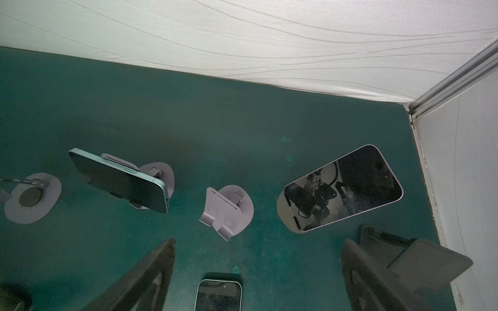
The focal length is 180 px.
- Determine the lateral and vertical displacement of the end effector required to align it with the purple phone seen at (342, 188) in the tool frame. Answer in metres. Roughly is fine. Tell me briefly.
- You'd move 0.12 metres to the right and 0.07 metres down.
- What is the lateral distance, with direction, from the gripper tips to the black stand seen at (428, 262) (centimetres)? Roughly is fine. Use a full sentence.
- The left/right gap between the gripper fingers and the black stand seen at (428, 262) measures 22 centimetres to the right.
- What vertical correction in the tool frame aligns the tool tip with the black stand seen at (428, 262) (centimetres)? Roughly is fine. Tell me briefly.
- It's 14 centimetres down.
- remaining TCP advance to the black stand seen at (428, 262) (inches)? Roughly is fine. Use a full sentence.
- The approach-axis offset between the TCP and the black stand seen at (428, 262) is 3 inches.
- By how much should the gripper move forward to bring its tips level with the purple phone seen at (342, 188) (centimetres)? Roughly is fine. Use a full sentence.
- The axial distance from the jaws to the purple phone seen at (342, 188) is 13 centimetres.
